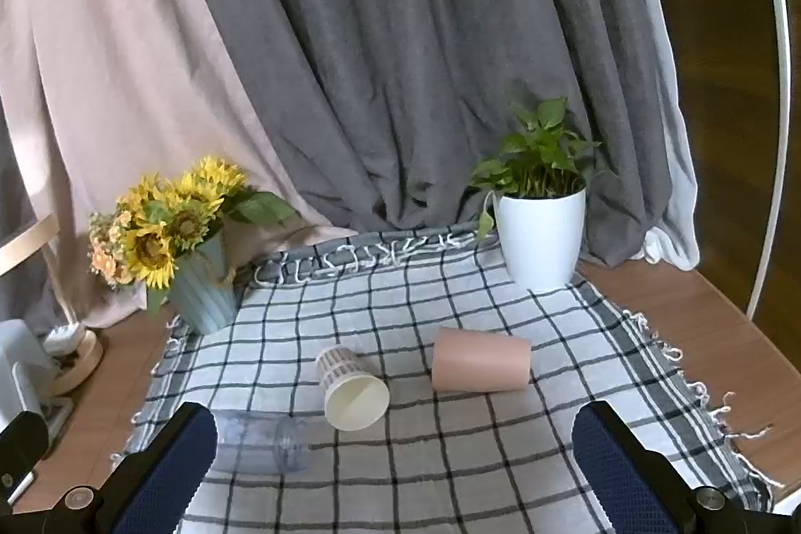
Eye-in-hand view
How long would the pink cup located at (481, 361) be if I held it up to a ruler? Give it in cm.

A ruler laid along the pink cup located at (481, 361) would read about 10.9 cm.

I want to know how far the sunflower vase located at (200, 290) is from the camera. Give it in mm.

From the lens, the sunflower vase located at (200, 290) is about 653 mm away.

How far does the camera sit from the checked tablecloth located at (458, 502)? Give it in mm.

From the viewpoint of this photo, the checked tablecloth located at (458, 502) is 368 mm away.

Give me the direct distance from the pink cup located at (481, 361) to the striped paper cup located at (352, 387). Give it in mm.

The straight-line distance between the pink cup located at (481, 361) and the striped paper cup located at (352, 387) is 140 mm.

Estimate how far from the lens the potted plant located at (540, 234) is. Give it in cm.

The potted plant located at (540, 234) has a depth from the camera of 57.9 cm.

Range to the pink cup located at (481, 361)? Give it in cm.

Looking through the camera, the pink cup located at (481, 361) is about 45.6 cm away.

